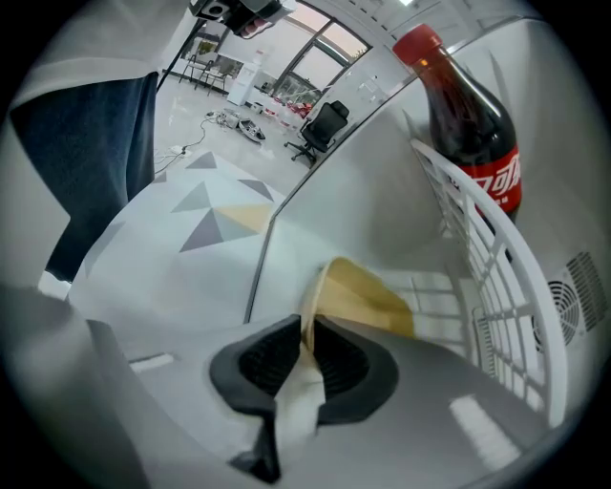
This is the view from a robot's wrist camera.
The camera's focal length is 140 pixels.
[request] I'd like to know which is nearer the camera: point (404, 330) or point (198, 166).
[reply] Point (404, 330).
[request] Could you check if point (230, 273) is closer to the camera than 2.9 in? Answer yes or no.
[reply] No.
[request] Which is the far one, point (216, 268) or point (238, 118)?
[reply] Point (238, 118).
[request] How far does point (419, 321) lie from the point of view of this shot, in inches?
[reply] Roughly 6.2 in.
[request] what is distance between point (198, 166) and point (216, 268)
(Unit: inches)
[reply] Roughly 7.6 in.
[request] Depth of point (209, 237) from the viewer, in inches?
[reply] Roughly 6.4 in.
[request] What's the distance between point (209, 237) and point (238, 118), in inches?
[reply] Roughly 90.7 in.
